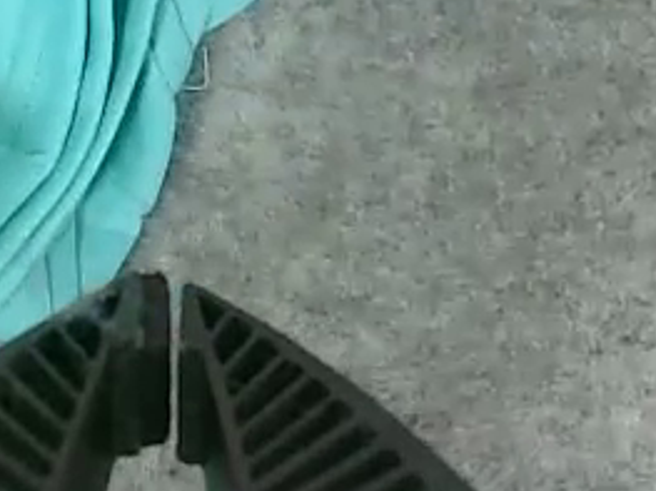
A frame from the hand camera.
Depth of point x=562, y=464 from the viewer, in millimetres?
281 millimetres
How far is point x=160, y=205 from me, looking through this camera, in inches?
9.9 inches
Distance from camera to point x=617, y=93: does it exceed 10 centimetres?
Yes
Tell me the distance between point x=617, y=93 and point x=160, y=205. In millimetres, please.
112 millimetres
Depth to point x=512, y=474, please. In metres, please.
0.279 metres
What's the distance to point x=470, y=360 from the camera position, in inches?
10.7 inches
